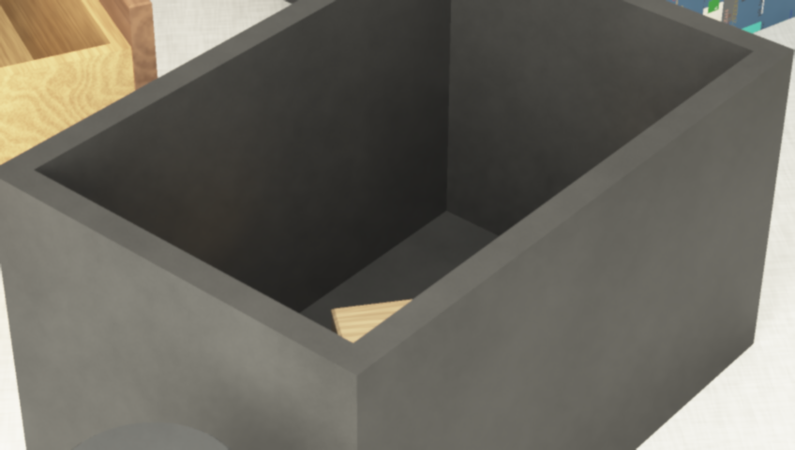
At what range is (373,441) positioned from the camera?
739 millimetres

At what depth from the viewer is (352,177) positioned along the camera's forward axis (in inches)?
39.44

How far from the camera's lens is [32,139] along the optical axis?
100.5 cm

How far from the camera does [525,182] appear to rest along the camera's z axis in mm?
1035

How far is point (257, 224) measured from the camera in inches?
37.56

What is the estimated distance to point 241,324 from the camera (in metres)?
0.746

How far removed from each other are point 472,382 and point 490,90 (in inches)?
10.72

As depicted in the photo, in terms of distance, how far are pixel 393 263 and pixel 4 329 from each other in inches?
7.97

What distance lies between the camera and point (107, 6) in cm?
102.6

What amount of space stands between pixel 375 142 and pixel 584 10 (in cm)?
12.8

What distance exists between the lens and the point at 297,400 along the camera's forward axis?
2.440 feet

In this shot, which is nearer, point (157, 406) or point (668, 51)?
point (157, 406)

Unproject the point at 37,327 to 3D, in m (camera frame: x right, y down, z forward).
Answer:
(-0.152, 0.044, 0.847)

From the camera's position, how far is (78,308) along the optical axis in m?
0.818

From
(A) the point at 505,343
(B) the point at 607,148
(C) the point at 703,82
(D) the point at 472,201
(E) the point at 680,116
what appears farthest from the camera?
(D) the point at 472,201

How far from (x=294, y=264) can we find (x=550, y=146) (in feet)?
0.468

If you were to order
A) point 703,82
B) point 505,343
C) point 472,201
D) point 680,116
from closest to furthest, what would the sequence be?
point 505,343, point 680,116, point 703,82, point 472,201

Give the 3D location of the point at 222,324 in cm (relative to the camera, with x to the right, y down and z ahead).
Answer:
(-6.6, 3.8, 75.4)

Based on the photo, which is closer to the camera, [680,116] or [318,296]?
[680,116]

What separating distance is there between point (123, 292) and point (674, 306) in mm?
261

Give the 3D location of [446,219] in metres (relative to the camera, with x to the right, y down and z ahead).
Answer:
(0.027, -0.003, 1.079)

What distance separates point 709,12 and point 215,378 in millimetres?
544

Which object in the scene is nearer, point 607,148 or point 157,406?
point 157,406
